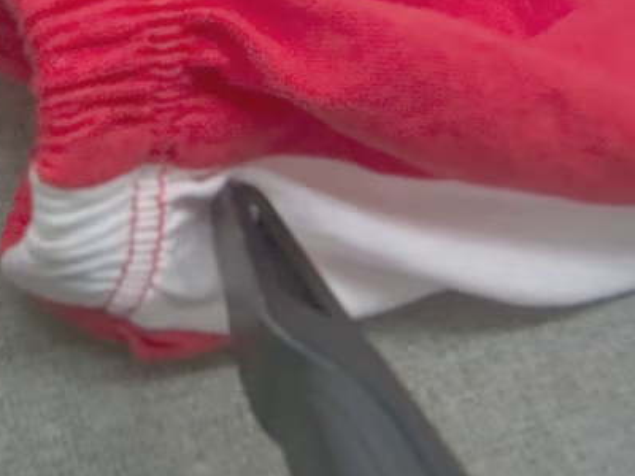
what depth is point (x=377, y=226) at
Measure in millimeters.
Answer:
About 130 mm
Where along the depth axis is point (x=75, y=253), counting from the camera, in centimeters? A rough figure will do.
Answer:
About 10 cm
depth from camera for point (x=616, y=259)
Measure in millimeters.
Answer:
About 167 mm
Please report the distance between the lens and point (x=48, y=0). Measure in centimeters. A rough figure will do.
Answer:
About 9 cm
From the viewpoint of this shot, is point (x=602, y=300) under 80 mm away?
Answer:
No
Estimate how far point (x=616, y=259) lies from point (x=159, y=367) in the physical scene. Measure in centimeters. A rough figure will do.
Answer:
About 9 cm
